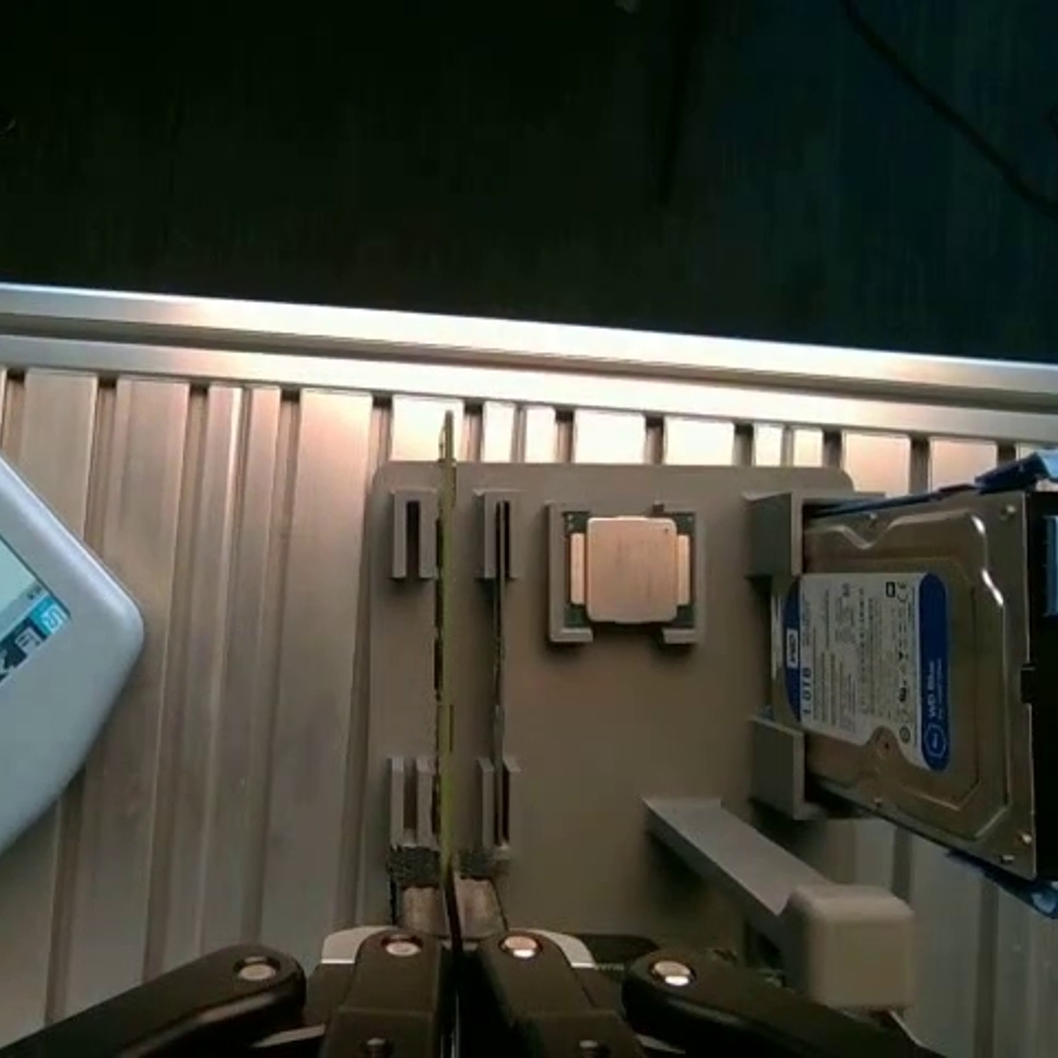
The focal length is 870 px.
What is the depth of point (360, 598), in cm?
37.1
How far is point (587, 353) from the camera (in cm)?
37.9
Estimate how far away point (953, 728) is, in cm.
24.5
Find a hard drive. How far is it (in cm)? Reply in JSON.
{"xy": [935, 684], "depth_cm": 25.3}
